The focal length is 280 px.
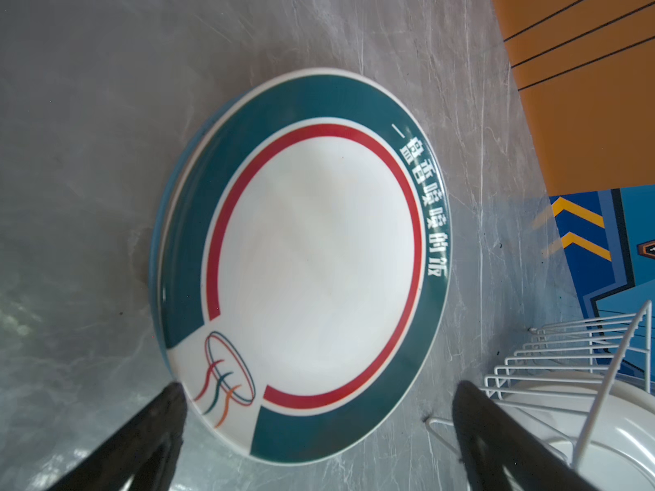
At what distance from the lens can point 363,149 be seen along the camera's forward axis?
0.172 m

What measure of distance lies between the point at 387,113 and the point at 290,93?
67 mm

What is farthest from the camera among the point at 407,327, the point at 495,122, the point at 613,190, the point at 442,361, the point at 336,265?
the point at 613,190

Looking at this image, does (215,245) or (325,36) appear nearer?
(215,245)

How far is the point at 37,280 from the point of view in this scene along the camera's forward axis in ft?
0.349

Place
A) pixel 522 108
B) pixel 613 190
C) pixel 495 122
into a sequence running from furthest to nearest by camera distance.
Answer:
pixel 613 190
pixel 522 108
pixel 495 122

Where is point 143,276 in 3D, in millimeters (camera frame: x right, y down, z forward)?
(-87, 13, 128)

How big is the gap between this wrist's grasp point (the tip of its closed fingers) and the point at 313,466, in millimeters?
128

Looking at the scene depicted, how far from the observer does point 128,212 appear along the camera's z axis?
4.87 inches

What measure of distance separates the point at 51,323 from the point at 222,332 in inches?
2.58

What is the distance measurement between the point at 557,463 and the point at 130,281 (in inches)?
6.22

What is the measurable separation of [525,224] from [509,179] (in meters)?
0.077

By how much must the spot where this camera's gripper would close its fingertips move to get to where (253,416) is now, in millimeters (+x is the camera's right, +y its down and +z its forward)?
(-33, 27, 38)

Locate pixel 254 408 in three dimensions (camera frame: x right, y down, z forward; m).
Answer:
(-0.036, 0.074, 0.134)

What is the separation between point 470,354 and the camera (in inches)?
12.42

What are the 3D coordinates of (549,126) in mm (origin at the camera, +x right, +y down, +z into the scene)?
(355, -180, 446)

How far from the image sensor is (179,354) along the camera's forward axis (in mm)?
109

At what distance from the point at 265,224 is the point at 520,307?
1.352 ft

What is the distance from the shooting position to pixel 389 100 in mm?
169

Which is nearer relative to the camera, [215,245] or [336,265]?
[215,245]

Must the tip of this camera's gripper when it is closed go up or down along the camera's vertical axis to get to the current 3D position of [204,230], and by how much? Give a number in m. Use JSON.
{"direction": "up", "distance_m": 0.055}

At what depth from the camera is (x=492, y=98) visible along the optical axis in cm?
35.1

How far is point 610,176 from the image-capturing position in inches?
17.65

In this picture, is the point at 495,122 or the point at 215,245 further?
the point at 495,122

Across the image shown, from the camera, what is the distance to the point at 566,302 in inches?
21.51

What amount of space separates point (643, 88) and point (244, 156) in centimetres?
52.5

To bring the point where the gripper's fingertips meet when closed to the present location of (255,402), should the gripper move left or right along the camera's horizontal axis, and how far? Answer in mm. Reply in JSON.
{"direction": "left", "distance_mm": 33}
